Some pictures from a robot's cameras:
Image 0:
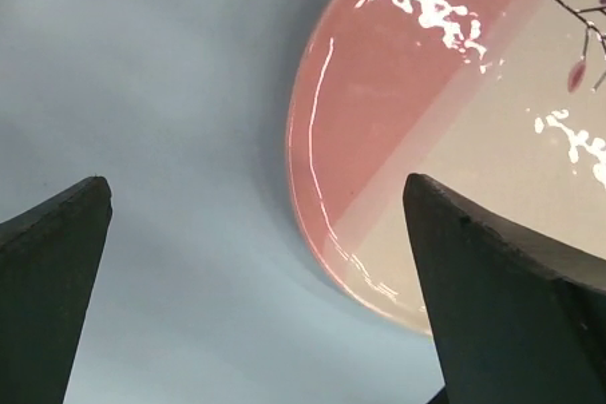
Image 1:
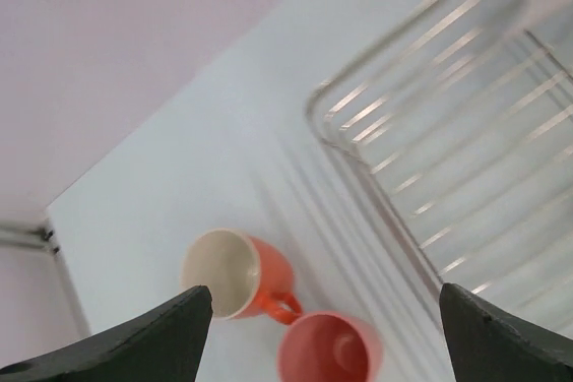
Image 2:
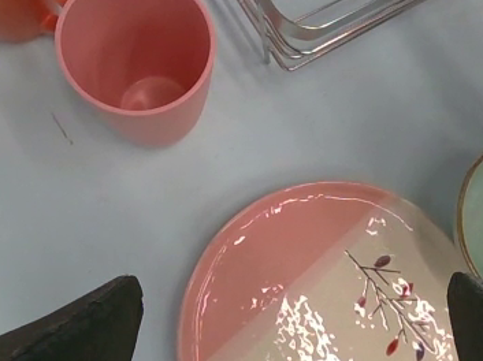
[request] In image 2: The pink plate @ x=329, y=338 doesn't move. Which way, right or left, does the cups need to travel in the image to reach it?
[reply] Right
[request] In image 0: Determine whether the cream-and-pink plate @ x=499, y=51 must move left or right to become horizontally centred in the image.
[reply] Left
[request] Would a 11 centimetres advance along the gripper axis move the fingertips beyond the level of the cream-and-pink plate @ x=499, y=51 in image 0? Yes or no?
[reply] Yes
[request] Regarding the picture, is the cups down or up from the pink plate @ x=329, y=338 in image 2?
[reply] Up
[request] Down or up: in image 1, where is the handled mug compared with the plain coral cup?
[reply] Up
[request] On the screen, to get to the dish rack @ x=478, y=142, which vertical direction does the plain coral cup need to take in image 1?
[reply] Up
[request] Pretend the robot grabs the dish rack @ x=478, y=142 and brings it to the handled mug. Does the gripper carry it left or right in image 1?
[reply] Left
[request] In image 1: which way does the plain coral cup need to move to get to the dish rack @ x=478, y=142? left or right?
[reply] Right
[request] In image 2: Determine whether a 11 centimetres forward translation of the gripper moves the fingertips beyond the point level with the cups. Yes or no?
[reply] No
